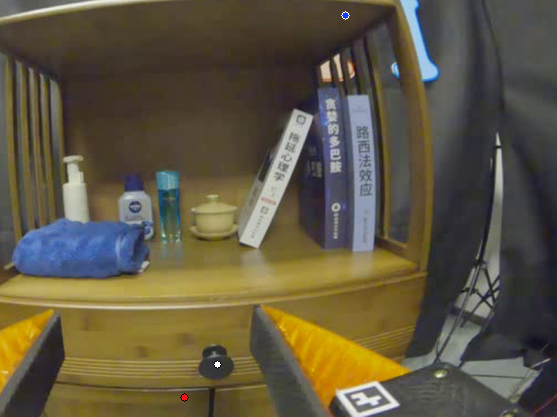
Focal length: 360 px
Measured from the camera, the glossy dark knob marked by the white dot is 38.8 cm away.
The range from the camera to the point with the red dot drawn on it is 41.0 cm.
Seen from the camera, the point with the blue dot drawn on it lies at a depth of 42.7 cm.
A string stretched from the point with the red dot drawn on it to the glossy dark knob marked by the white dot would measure 9.3 cm.
